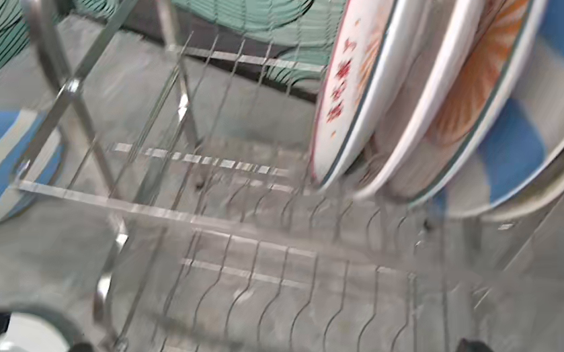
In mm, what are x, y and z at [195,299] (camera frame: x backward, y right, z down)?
(-546, -100, 129)

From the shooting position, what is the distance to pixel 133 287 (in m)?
0.551

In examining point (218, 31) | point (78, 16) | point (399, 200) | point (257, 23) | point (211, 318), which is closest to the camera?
point (399, 200)

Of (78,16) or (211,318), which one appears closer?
(211,318)

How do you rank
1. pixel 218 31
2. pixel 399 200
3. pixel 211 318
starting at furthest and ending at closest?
pixel 218 31, pixel 211 318, pixel 399 200

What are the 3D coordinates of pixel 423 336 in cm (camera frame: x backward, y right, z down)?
(-53.0, 15.4, 16.0)

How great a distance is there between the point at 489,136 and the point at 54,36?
24.2cm

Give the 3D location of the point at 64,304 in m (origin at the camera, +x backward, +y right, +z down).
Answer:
(-0.539, -0.249, 0.134)

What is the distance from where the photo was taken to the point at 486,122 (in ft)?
0.620

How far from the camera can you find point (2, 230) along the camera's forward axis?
588 mm

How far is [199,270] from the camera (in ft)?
1.856

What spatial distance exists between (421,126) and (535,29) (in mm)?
56

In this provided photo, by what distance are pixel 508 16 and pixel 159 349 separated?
18.23 inches

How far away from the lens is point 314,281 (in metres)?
0.559

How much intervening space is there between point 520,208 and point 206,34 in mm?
670

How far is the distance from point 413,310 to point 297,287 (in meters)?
0.133

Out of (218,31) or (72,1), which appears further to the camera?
(72,1)

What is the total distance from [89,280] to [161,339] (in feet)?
0.378

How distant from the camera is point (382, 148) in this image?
0.761 ft

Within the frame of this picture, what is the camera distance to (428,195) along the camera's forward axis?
22.4 cm

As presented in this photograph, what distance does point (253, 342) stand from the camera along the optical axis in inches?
20.56

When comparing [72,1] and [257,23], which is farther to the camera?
[72,1]

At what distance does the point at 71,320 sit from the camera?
52.9 centimetres
